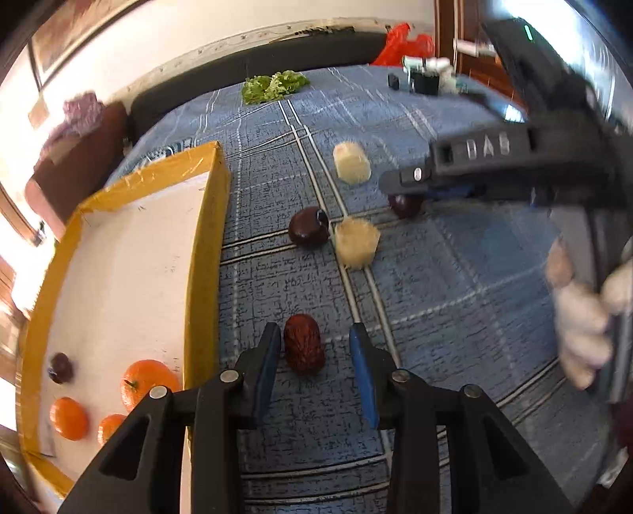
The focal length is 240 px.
the wrinkled red date size along longest axis (cm) ... 3
true width of the wrinkled red date (cm) ... 2
Distance (the dark plum located at (404, 204), the wrinkled red date located at (304, 348)) (cm) ... 11
